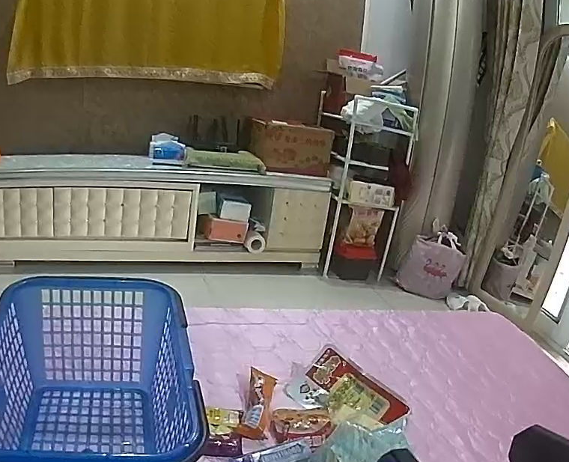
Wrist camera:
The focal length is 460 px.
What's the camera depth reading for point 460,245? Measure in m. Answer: 2.11 m
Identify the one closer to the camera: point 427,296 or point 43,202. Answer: Point 43,202
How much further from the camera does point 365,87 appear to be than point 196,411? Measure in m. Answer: 1.70 m
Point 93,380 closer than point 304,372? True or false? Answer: True
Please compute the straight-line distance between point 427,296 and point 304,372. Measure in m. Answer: 1.64 m
